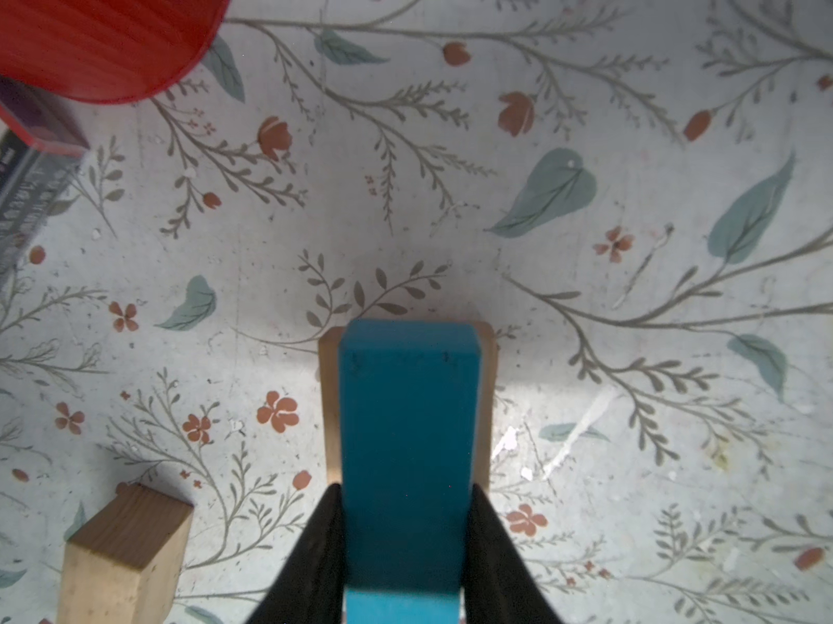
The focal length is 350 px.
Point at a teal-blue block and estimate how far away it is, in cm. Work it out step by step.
Location: (408, 367)
Endpoints: (342, 472), (470, 472)
Apparent size = 470 - 342 = 128 px
True size ≈ 2.8 cm
Distance = focal length · true size / apparent size = 350 · 2.8 / 128 = 7.7 cm
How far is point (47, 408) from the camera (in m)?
0.15
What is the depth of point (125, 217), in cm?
12.7
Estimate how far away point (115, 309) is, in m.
0.14
